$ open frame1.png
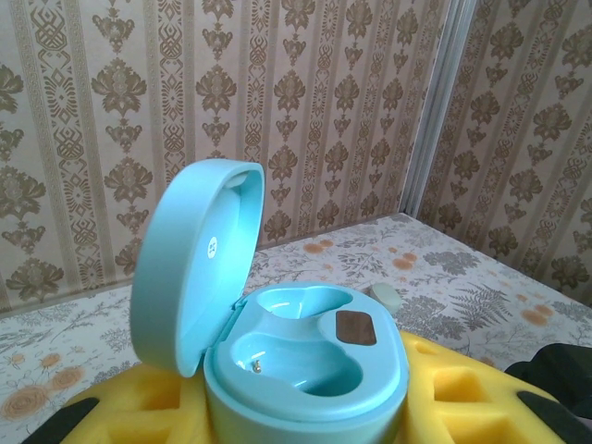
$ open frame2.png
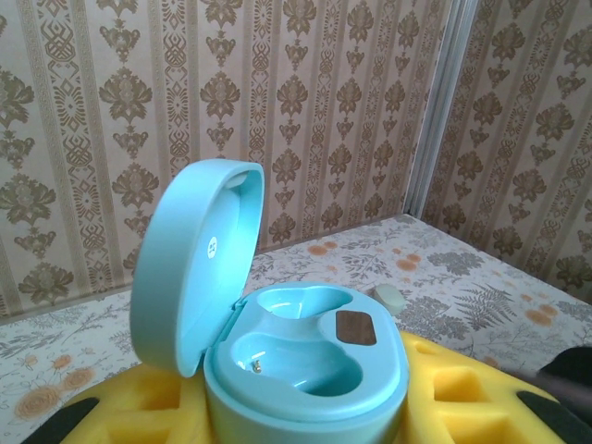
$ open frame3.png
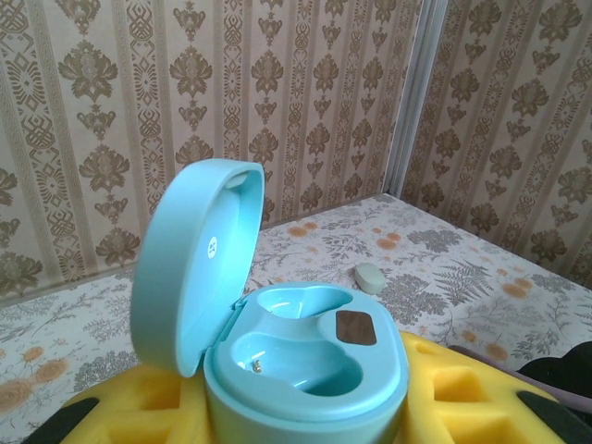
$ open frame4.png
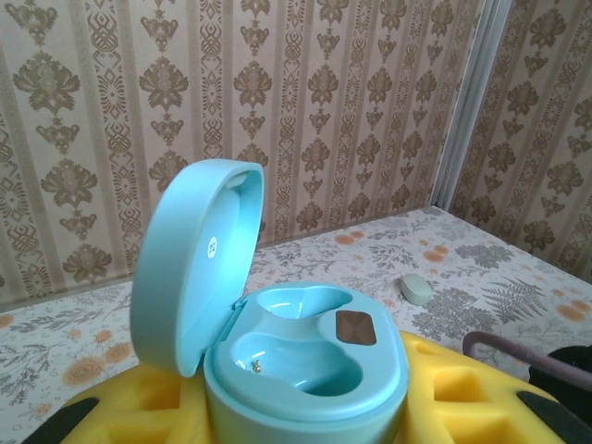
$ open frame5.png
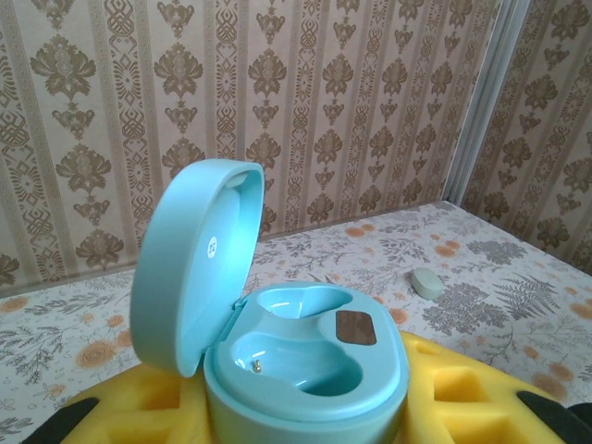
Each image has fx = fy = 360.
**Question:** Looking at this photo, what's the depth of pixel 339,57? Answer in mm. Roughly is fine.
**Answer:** 639

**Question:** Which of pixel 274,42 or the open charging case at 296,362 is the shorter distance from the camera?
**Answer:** open charging case at 296,362

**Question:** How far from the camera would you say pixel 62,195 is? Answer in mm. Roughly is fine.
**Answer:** 515

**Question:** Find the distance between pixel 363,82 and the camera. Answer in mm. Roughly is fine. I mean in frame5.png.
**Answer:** 690

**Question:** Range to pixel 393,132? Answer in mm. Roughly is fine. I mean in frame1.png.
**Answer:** 867

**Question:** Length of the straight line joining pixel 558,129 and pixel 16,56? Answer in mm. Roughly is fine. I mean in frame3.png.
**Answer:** 875

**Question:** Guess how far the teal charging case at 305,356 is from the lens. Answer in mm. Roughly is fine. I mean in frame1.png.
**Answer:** 72

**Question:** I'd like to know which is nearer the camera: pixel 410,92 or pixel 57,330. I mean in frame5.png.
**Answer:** pixel 57,330

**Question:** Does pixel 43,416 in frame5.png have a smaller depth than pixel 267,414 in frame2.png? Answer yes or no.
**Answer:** no

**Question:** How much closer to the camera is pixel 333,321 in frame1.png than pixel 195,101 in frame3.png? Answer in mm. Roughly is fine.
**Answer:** 496

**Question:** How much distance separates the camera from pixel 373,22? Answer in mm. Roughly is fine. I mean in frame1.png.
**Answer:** 695

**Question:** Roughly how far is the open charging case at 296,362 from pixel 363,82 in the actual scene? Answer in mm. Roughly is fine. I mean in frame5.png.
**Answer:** 697

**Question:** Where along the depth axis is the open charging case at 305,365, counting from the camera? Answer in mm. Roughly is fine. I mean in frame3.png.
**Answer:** 71

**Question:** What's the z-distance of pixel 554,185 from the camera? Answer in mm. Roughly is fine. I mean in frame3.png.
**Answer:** 713

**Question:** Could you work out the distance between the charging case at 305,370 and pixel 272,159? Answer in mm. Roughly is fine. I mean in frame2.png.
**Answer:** 639

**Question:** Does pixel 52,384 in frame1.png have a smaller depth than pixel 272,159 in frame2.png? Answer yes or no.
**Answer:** yes

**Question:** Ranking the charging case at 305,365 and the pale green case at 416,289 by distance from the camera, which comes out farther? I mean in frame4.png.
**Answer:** pale green case

